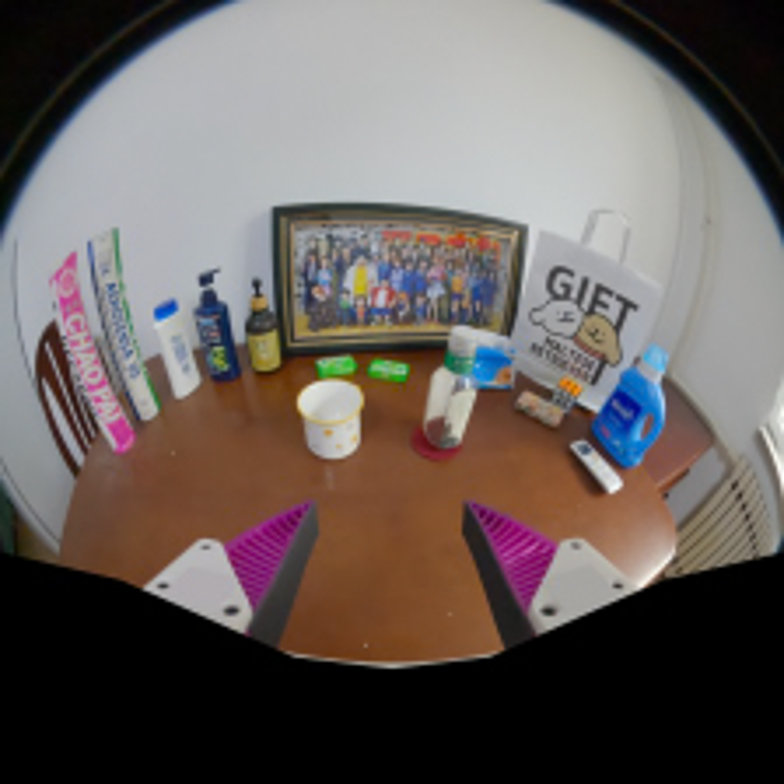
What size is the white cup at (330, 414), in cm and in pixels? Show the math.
Real size ≈ 12.5 cm
Endpoints: (330, 379), (330, 460)
Size in the image = 460 - 379 = 81 px
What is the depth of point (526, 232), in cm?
63.1
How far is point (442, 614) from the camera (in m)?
0.284
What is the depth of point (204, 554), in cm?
7.8
